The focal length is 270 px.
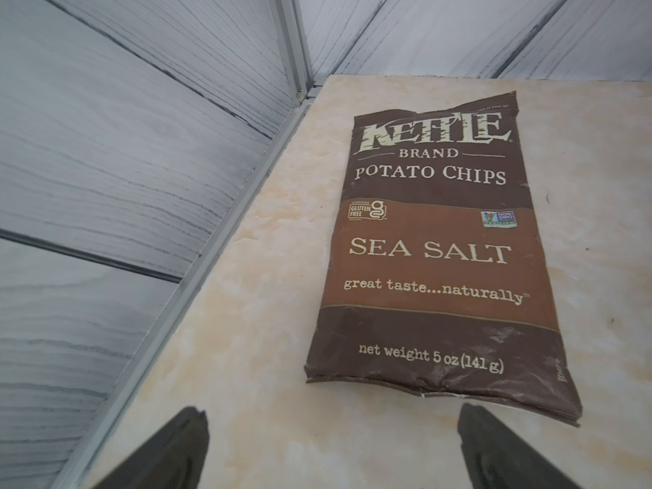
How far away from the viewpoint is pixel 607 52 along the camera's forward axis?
0.312 m

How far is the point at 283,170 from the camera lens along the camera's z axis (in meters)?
0.314

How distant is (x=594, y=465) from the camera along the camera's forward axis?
14.4 centimetres

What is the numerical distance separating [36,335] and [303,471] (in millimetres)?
206

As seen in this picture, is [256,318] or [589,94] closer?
[256,318]

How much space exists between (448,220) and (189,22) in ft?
1.013

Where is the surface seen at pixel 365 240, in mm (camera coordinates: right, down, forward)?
(31, -2, 215)

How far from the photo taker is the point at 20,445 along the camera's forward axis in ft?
0.603

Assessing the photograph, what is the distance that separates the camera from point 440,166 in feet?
0.805

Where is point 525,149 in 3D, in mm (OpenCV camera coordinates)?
(190, -85, 268)

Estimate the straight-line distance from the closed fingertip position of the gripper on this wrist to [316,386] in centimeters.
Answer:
9.5

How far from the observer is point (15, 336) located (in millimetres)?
179

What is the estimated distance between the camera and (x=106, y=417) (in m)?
0.206

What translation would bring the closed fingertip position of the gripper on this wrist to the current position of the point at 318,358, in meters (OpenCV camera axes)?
(-0.004, 0.013, 0.076)

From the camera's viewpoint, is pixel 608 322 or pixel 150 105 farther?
pixel 150 105

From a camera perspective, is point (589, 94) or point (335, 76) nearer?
point (589, 94)

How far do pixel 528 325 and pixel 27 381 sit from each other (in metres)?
0.338

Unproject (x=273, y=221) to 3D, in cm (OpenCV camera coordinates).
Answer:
(-5.3, -2.1, 27.3)

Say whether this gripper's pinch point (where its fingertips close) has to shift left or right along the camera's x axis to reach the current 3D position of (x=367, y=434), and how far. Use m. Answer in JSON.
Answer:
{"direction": "right", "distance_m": 0.027}

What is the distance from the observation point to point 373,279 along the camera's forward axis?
0.639ft

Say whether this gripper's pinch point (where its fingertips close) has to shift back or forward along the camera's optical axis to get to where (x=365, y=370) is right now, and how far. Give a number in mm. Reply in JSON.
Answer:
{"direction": "forward", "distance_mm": 69}

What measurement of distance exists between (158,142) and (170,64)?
7.1 cm

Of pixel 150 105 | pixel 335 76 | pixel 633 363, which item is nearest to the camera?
pixel 633 363

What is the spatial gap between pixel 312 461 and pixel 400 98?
14.53 inches

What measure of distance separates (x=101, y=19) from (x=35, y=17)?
0.044 meters

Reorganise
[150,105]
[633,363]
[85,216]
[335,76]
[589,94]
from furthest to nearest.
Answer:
[335,76] → [589,94] → [150,105] → [85,216] → [633,363]

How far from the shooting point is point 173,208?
0.925 ft
